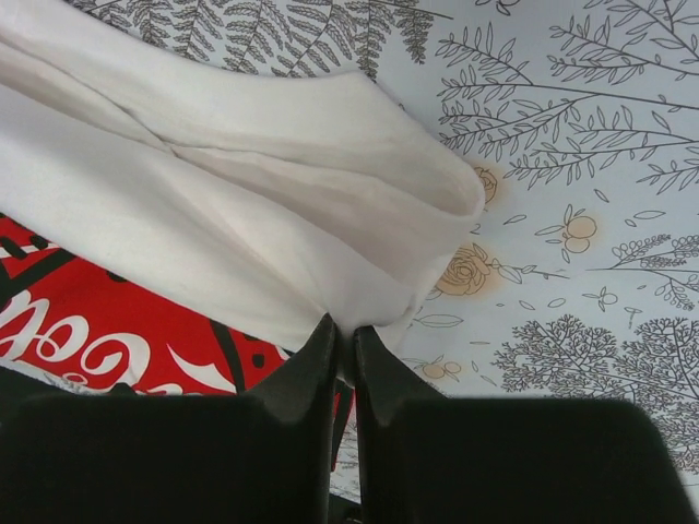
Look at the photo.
Seen from the camera, the point at <216, 116> lies at a depth of seventeen centimetres.
From where the picture was taken, the point at <258, 300> is about fifteen centimetres away.
Relative to the camera, the point at <661, 215> sits at a depth of fifteen centimetres.
From the viewpoint of this photo, the point at <149, 431> is three centimetres away.
The camera is separated from the point at <152, 181> by fourteen centimetres.
The point at <76, 271> is at a depth of twenty centimetres.
The depth of the point at <133, 292> is twenty centimetres.
